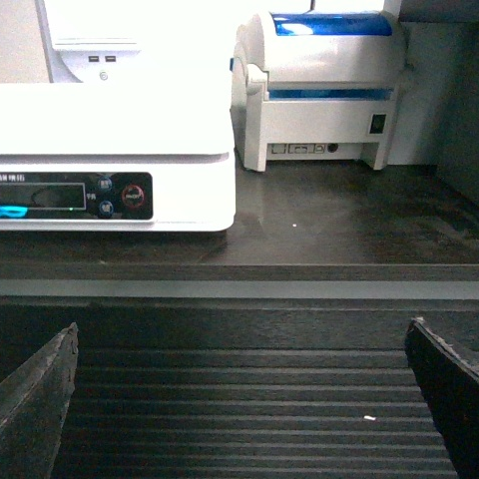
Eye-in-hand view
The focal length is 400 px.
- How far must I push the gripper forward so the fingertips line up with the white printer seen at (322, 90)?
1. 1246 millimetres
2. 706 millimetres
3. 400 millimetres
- 3. 400 millimetres
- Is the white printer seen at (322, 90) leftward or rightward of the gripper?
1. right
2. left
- 1. right
